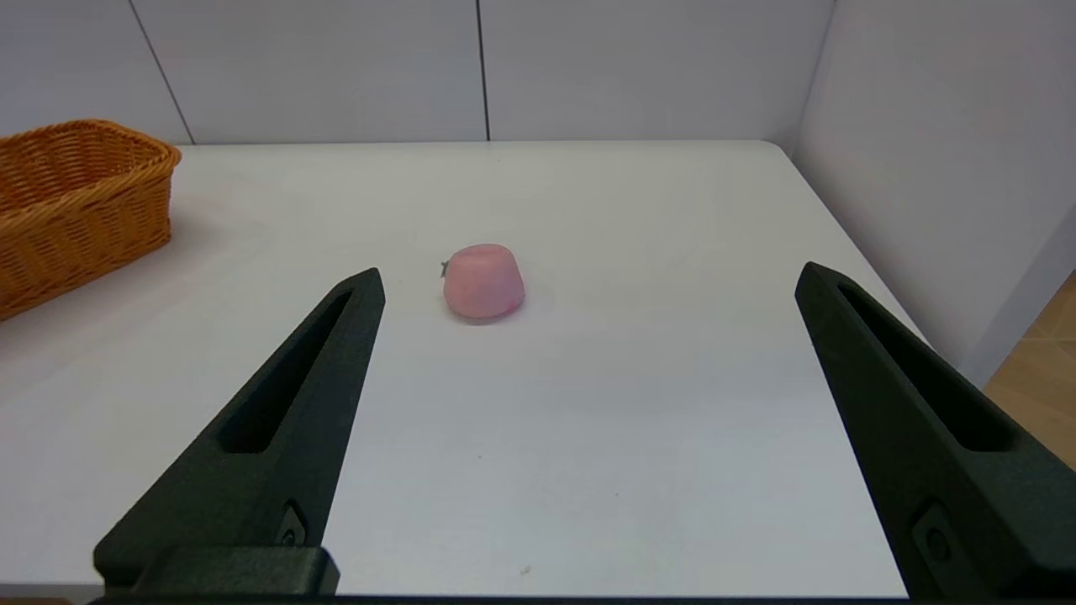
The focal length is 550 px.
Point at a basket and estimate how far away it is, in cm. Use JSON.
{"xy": [76, 202], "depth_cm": 46.1}
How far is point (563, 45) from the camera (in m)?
0.624
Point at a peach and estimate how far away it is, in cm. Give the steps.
Pixel: (483, 281)
Edge pixels: (443, 296), (519, 271)
Span in the image = sqrt((519 - 443)^2 + (296 - 271)^2) = 80 px
True span ≈ 6.5 cm
Depth = focal length * true span / span in the image = 550 * 6.5 / 80 = 44.7 cm
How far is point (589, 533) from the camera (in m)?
0.307
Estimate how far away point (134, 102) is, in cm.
69.6
